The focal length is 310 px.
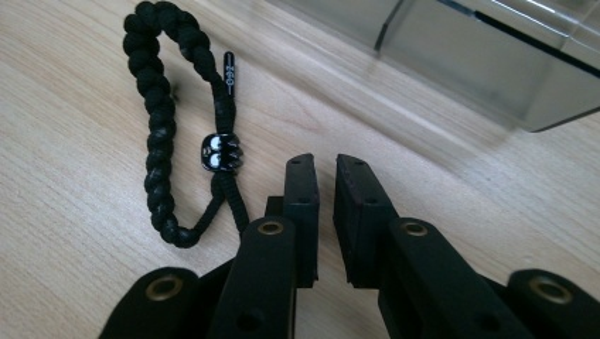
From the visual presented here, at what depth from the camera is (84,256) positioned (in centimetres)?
11.2

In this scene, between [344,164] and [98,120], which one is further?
[98,120]

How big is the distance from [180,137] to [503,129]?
12.3 cm

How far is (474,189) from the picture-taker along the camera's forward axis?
0.112 metres

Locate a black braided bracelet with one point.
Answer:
(166, 127)

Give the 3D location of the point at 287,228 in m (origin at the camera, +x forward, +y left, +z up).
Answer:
(0.069, 0.003, -0.013)

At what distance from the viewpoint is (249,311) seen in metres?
0.049

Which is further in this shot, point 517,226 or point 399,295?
point 517,226

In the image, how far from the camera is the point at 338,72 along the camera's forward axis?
0.121 m

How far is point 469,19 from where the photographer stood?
7.6 centimetres

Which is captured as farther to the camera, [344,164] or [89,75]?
[89,75]

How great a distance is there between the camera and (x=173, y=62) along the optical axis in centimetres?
12.5

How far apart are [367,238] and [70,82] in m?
0.132

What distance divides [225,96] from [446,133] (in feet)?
0.272

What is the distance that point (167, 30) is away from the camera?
0.308ft

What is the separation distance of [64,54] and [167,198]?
0.083m

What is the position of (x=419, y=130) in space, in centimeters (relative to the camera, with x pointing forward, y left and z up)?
(11.6, -4.5, 1.5)

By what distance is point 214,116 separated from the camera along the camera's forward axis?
4.73 inches
